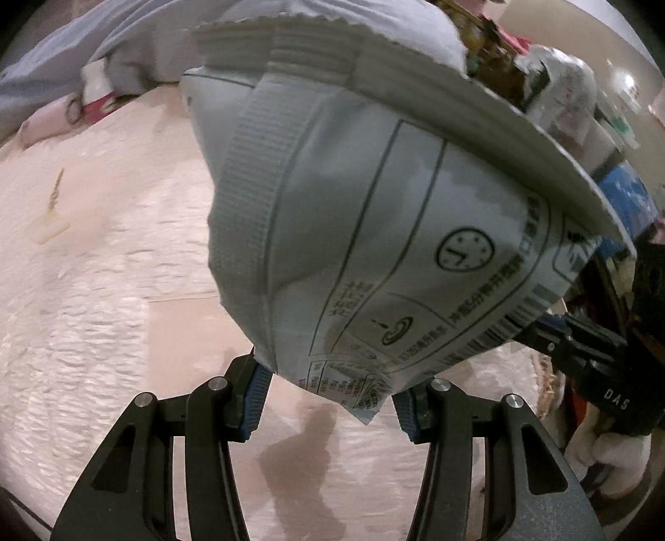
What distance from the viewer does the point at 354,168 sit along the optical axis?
0.142ft

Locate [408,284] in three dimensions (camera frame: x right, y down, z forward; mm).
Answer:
(15, 3, 51)

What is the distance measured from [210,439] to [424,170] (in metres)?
0.085

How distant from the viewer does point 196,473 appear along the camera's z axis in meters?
0.046

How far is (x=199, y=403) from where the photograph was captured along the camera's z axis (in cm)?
7.0

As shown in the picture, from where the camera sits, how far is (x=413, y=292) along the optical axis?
5.2 centimetres

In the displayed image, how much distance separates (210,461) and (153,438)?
2.8 centimetres

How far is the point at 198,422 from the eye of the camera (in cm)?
6.3

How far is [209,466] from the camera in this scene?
0.049 metres

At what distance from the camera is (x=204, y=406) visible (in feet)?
0.226

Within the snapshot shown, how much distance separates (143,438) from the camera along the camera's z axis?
0.053 meters

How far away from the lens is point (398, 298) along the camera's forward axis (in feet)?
0.176

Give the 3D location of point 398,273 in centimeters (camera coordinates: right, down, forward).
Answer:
(1.3, 0.1, 5.0)

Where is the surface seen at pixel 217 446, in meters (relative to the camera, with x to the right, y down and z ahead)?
(-0.032, 0.050, 0.056)
